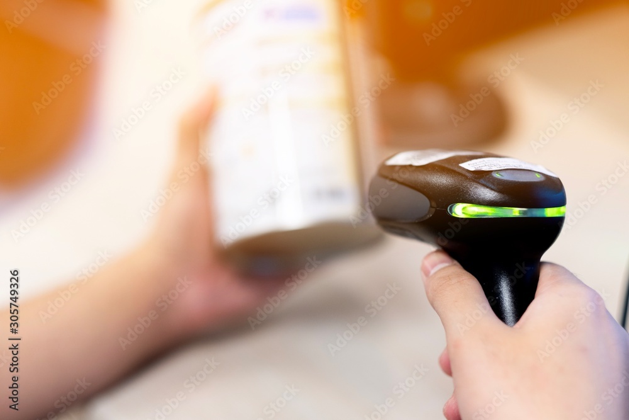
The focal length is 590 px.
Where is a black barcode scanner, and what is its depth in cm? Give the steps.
Position in the image: (475, 215)
Opposite edges: (380, 166), (545, 251)
Apparent size = √((545 − 380)² + (251 − 166)²) = 186 px
Real size ≈ 7.9 cm
Depth = focal length × real size / apparent size = 590 × 7.9 / 186 = 25.1 cm
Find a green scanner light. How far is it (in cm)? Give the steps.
Position in the image: (502, 211)
Opposite edges: (448, 210), (565, 213)
Apparent size = √((565 − 448)² + (213 − 210)²) = 117 px
Real size ≈ 4.8 cm
Depth = focal length × real size / apparent size = 590 × 4.8 / 117 = 24.2 cm
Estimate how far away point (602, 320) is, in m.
0.231
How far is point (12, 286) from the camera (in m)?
0.337
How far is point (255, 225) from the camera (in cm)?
34.1
